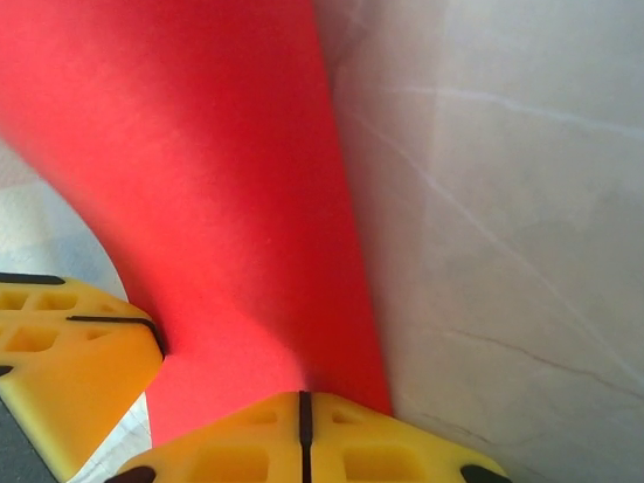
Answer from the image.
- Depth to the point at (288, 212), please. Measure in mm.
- 78 millimeters
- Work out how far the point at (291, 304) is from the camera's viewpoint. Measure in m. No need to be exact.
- 0.09 meters
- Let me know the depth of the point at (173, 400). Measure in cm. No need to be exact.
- 14 centimeters
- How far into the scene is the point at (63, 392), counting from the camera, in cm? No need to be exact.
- 11 centimeters
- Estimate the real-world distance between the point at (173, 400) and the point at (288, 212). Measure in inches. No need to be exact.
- 4 inches
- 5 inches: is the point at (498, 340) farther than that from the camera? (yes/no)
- no
